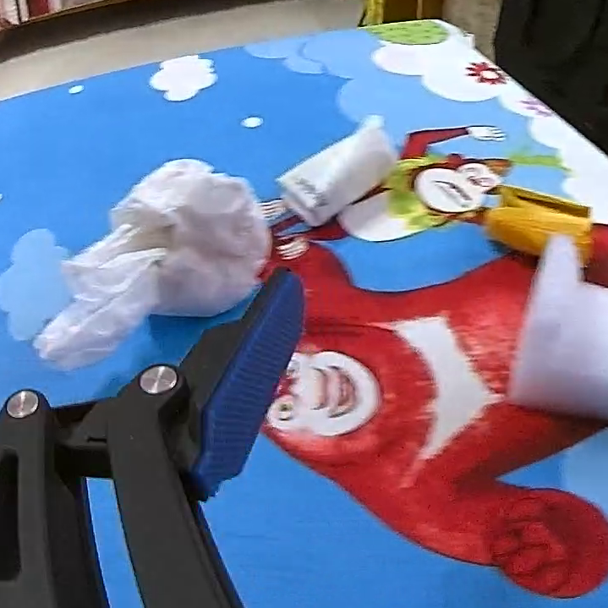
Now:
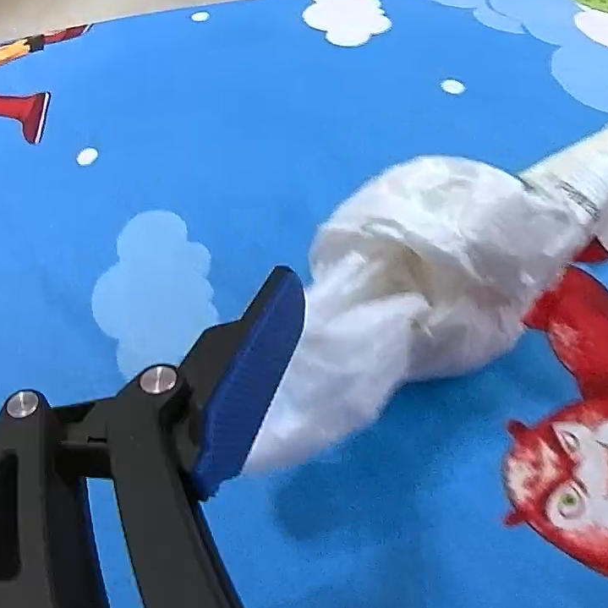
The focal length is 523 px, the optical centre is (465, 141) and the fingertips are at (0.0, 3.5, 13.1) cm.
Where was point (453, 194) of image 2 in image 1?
[174, 181]
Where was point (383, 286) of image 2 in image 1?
[143, 241]
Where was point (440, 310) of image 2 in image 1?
[172, 255]
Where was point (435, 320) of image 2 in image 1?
[169, 261]
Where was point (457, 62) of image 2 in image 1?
[262, 103]
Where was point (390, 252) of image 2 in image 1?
[141, 219]
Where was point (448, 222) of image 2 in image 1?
[167, 197]
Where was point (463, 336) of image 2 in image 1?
[192, 277]
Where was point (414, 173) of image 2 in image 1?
[159, 172]
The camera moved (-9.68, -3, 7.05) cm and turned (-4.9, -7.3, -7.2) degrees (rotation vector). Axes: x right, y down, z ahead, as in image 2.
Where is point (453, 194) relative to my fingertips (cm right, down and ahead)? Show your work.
Same point in image 1: (174, 181)
Lens distortion: too large to triangulate
Depth by eye ~ 14.6 cm
Right of the camera = (x - centre x) * depth / focal length = (453 - 465) * 14.6 / 523 = -0.3 cm
Down from the camera = (y - centre y) * depth / focal length = (194 - 141) * 14.6 / 523 = 1.5 cm
From the fingertips = (right, down, depth) - fingertips = (-0.3, 1.5, 14.6) - (0.0, 3.5, 13.1) = (-0.3, -2.0, 1.5) cm
Between the fingers? no
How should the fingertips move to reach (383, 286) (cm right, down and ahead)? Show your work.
Same point in image 1: (143, 241)
Lens distortion: too large to triangulate
Depth by eye ~ 14.0 cm
Right of the camera ~ -2.3 cm
Down from the camera ~ 4.0 cm
From the fingertips = (right, down, depth) - fingertips = (-2.3, 4.0, 14.0) - (0.0, 3.5, 13.1) = (-2.3, 0.5, 0.9) cm
Between the fingers? maybe
